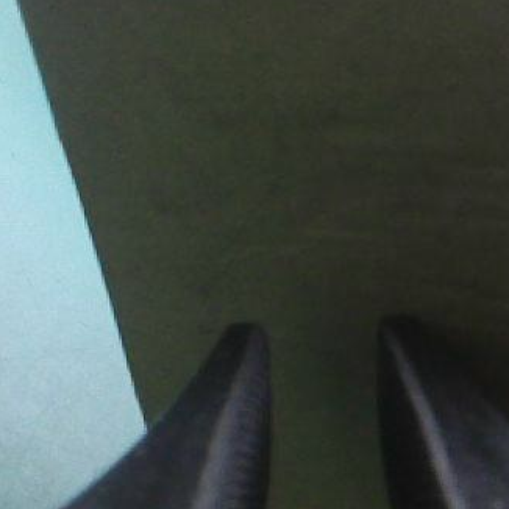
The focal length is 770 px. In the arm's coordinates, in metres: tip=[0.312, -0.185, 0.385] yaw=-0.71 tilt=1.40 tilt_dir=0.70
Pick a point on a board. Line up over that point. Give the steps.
Board: at (338, 71)
Going straight down, the gripper lands at: (325, 374)
Offset right in the image: about -0.030 m
Offset up in the image: about 0.013 m
Image right, in the arm's axes = (cos(yaw), sin(yaw)) = (cos(-0.71), sin(-0.71)) = (0.758, -0.652)
Image up, in the arm's axes = (-sin(yaw), cos(yaw)) = (0.652, 0.758)
Move = offset right * image right + offset up * image up = -0.030 * (0.758, -0.652) + 0.013 * (0.652, 0.758) = (-0.014, 0.029) m
Goal = tip + move = (0.312, -0.185) + (-0.014, 0.029) = (0.298, -0.156) m
Distance to move = sqrt((-0.014)^2 + 0.029^2) = 0.032 m
Lined up before moving (within 0.02 m)? 0.032 >= 0.02, so no
